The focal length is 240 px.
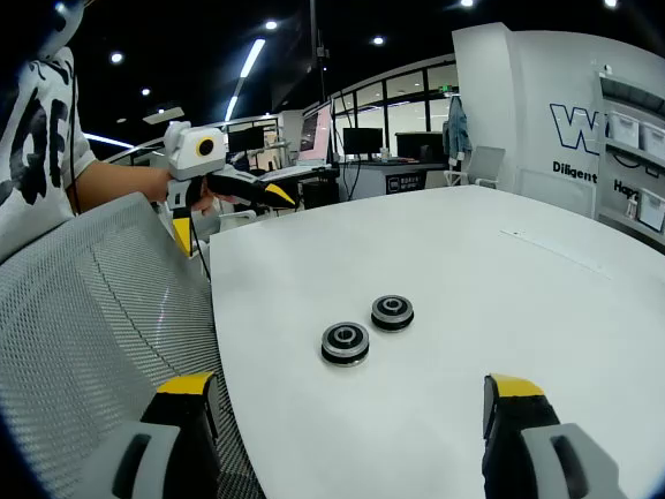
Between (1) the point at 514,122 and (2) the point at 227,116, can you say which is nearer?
(1) the point at 514,122

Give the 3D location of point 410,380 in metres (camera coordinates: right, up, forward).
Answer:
(0.062, -0.104, 0.167)

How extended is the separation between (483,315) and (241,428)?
256 mm

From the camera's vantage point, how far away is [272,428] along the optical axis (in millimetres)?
139

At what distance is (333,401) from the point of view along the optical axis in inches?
6.26

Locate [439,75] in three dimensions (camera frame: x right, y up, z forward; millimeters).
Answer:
(1476, 2516, 2582)

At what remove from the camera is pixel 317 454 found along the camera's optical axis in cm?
11.8

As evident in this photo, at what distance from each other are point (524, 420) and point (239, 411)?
0.632ft

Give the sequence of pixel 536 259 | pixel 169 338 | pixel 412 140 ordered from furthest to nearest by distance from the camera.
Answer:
1. pixel 412 140
2. pixel 536 259
3. pixel 169 338

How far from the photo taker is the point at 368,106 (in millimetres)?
3868

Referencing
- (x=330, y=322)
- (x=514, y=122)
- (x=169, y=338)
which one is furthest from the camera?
(x=514, y=122)

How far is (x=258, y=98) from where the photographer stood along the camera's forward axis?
375.4 centimetres

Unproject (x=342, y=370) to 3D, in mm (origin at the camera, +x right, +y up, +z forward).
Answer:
(8, -101, 187)

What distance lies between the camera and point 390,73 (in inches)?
125.42

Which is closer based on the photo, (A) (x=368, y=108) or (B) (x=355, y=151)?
(B) (x=355, y=151)

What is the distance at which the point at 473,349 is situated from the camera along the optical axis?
18.3 cm

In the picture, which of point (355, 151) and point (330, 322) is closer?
point (330, 322)

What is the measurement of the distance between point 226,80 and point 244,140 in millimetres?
1316

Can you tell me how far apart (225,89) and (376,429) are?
4622mm

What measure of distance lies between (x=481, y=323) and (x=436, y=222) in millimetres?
350

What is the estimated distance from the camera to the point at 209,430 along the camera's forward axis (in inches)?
3.53

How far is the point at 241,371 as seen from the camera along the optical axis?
0.193 metres

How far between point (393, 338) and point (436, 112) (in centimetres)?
370.1
